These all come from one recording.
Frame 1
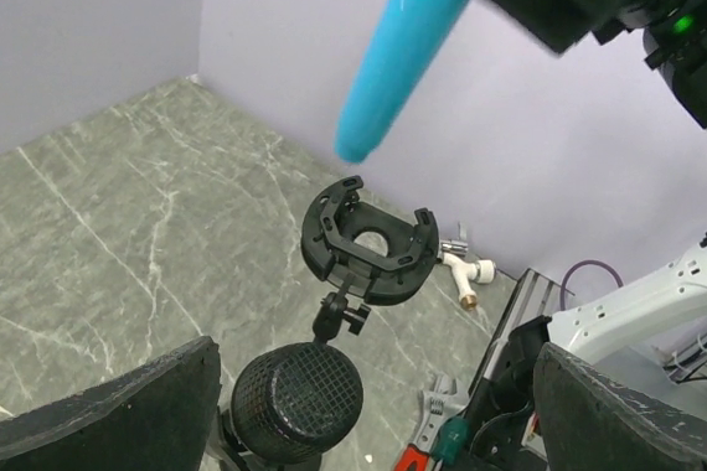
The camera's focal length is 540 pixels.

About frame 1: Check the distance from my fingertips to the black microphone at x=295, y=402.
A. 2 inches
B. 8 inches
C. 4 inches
A. 2 inches
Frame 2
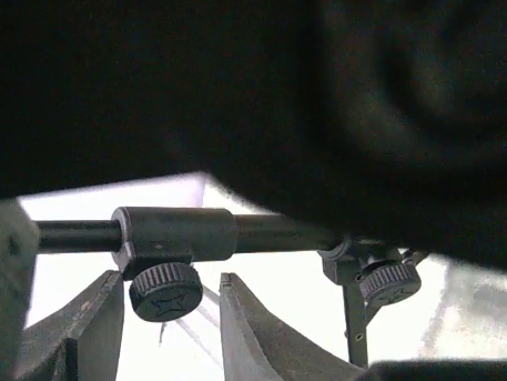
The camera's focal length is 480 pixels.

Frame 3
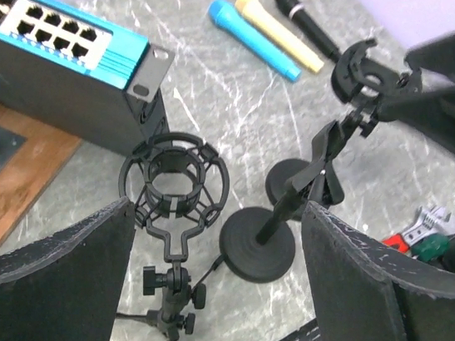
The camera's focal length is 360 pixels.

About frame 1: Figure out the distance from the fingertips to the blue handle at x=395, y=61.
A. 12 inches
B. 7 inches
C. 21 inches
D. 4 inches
B. 7 inches
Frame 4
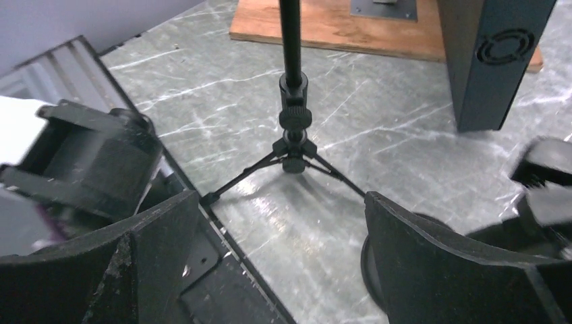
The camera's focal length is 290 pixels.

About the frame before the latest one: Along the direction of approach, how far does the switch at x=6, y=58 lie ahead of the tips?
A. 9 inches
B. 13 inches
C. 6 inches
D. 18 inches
C. 6 inches
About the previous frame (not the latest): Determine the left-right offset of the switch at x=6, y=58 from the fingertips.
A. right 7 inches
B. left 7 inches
B. left 7 inches
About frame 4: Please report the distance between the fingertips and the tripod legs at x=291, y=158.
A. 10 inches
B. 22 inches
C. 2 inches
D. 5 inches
D. 5 inches
